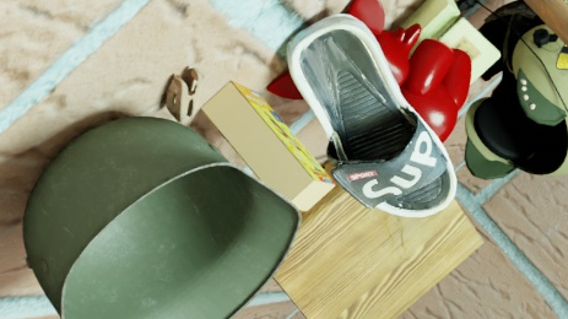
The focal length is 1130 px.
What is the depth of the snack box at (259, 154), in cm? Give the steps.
Opposite edges: (217, 91), (317, 204)
Physical span across the view ≈ 14.6 cm
Span in the image = √((317 − 217)² + (204 − 91)²) = 151 px
Distance from the camera = focal length × physical span / span in the image = 1130 × 14.6 / 151 = 109.3 cm
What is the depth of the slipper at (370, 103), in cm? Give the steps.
Opposite edges: (307, 26), (428, 216)
Physical span across the view ≈ 22.8 cm
Span in the image = √((428 − 307)² + (216 − 26)²) = 225 px
Distance from the camera = focal length × physical span / span in the image = 1130 × 22.8 / 225 = 114.5 cm
